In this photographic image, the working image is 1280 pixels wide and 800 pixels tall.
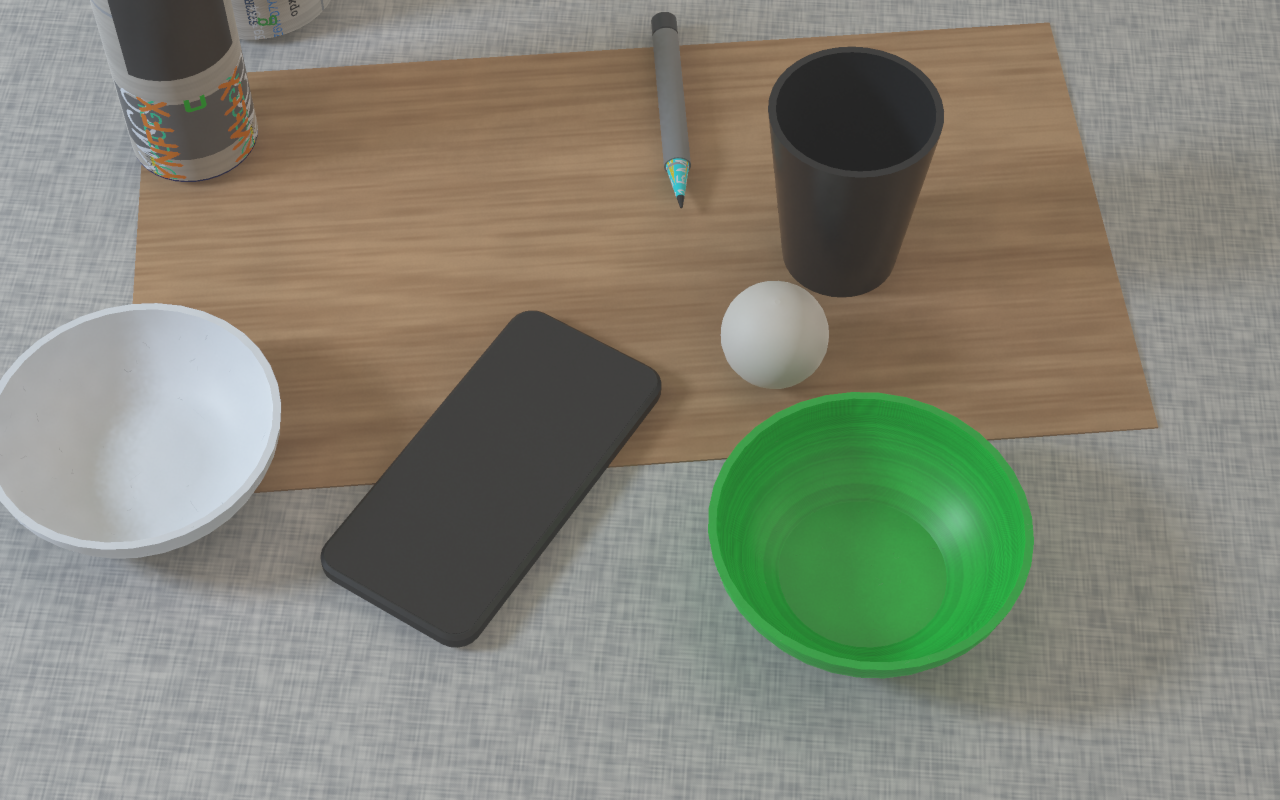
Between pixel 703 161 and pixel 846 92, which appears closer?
pixel 846 92

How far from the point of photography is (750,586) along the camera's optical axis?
2.545 feet

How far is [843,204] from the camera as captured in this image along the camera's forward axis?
80.8 centimetres

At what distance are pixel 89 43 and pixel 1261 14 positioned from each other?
521 mm

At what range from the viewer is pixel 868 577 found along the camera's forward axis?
79.0 centimetres

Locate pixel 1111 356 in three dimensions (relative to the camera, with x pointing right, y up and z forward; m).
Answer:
(0.186, 0.017, 0.850)

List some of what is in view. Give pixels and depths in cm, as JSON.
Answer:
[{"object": "cup", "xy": [849, 132], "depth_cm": 85.8}, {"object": "bowl", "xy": [870, 534], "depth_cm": 80.0}]

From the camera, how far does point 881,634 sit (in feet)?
2.55

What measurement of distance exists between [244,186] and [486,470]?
0.599ft

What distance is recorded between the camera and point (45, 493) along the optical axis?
2.634 ft

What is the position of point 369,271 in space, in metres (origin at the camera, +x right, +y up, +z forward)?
(-0.110, 0.052, 0.875)

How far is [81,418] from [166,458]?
0.04m

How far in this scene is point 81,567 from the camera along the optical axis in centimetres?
79.7

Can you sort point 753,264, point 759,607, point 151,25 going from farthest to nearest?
point 753,264 → point 151,25 → point 759,607

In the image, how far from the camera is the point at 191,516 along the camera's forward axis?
2.632 ft

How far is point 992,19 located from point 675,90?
0.500ft

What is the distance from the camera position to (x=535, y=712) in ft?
2.50

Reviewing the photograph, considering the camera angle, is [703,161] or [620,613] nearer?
[620,613]
